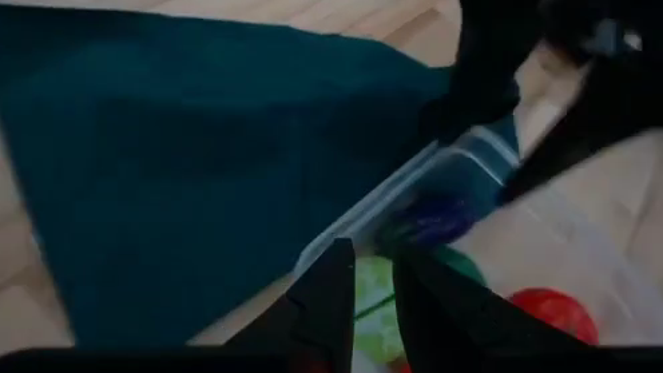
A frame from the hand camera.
(1) Taking point (92, 71) as the reference, how far behind it is point (607, 265) in depth? Give it in centimetres. Just the number.
Solution: 7.6
(2) quick check: point (35, 286) or point (484, 241) closer to cam?
Solution: point (35, 286)
(3) what's the gap in depth from point (26, 137) to point (590, 265)
Give it in centimetres. Just the number.
Solution: 10.2
(4) Checking: how far is point (116, 173) from my camera right now? Give it in centimetres. Just the number.
Solution: 23.7
(5) What distance is there between point (92, 71) and point (590, 265)? Give it in centimetres. Just the number.
Solution: 37.7
